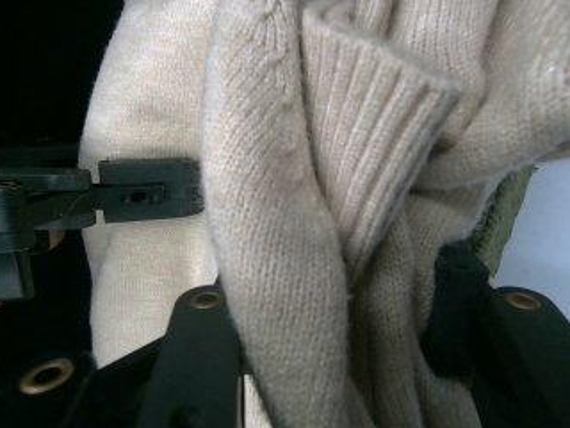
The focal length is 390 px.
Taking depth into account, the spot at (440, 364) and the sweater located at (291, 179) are 4.8cm apart.
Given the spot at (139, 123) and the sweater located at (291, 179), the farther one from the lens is the spot at (139, 123).
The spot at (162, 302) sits 17.3cm from the camera.
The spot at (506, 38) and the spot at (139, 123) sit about 13.6cm from each other.
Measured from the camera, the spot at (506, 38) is 7.0cm away.
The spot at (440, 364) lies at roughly 7.6cm from the camera.
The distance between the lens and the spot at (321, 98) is 6.9cm.
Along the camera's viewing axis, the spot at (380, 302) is 7.4cm out.
